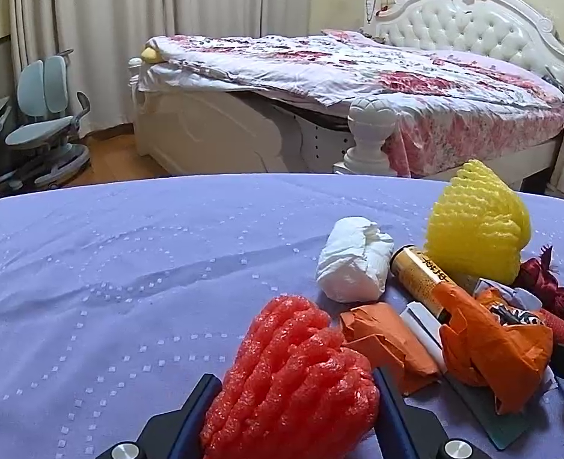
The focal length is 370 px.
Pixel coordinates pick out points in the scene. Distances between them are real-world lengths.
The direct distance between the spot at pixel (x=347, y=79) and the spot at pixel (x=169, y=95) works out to 1.07 meters.
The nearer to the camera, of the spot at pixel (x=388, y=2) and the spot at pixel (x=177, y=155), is the spot at pixel (x=177, y=155).
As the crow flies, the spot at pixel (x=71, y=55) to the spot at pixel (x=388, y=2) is 2.48 meters.
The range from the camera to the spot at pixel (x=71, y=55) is 2.12 meters.
